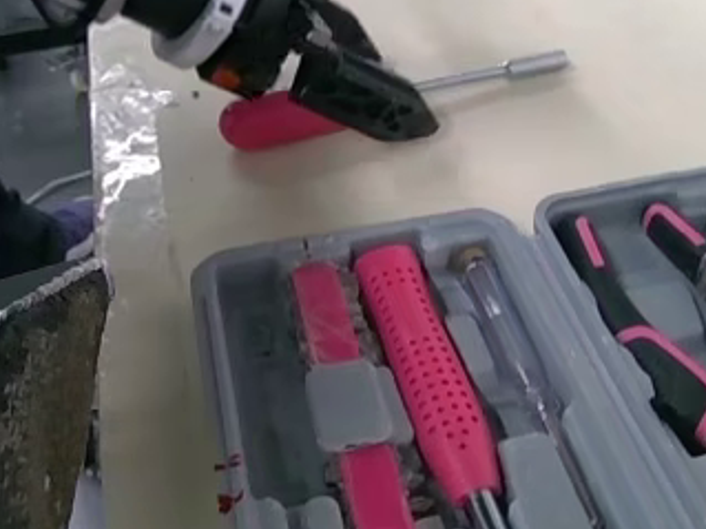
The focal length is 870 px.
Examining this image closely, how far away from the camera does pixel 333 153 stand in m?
0.384

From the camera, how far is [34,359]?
0.076 meters

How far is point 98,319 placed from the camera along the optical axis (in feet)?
0.312

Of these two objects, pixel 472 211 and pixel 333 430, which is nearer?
pixel 333 430

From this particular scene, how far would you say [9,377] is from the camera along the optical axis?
0.071 meters

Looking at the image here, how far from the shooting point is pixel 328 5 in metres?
0.361

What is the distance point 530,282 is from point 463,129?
0.114 meters

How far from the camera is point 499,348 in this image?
0.954ft

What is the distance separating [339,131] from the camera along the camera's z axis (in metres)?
0.396

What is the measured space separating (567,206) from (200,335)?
147mm

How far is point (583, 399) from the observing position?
0.269 meters

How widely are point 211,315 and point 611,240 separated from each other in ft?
0.499

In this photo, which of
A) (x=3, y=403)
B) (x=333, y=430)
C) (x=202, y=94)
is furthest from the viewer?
(x=202, y=94)

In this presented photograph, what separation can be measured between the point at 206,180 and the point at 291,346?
111 millimetres

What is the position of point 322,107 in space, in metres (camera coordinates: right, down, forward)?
(-0.013, -0.066, 0.363)

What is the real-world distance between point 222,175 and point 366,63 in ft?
0.258

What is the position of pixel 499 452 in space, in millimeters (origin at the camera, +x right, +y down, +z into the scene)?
(43, 56, 262)

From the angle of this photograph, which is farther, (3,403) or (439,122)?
(439,122)

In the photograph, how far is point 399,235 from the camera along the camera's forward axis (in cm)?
31.7

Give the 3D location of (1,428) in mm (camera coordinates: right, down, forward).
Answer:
(-29, 13, 69)

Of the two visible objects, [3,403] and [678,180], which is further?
[678,180]

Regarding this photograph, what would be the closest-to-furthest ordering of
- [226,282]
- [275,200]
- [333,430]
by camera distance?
[333,430] → [226,282] → [275,200]

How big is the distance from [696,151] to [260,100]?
19.4cm
